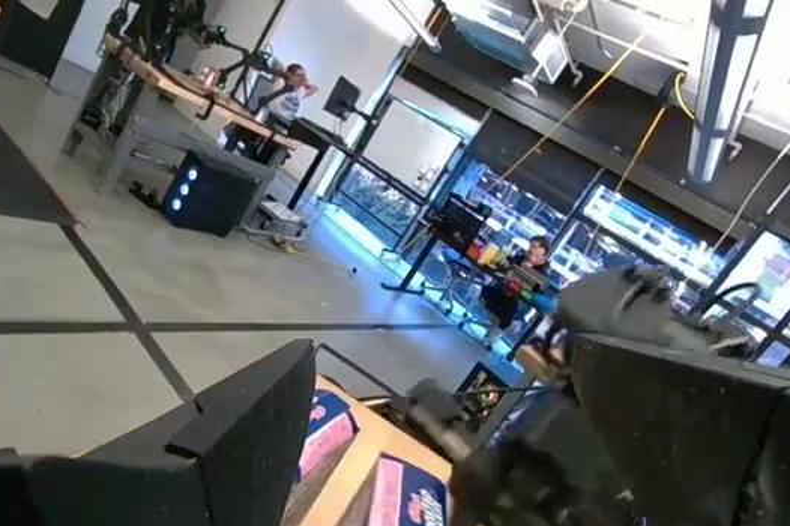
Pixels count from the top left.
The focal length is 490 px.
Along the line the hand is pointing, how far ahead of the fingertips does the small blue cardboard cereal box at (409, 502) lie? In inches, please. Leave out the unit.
3.2
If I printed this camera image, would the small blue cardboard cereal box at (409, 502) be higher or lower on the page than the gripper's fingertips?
lower
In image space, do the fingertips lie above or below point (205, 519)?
above
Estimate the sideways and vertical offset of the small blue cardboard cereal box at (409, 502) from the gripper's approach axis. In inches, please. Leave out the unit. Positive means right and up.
[-0.2, -4.9]
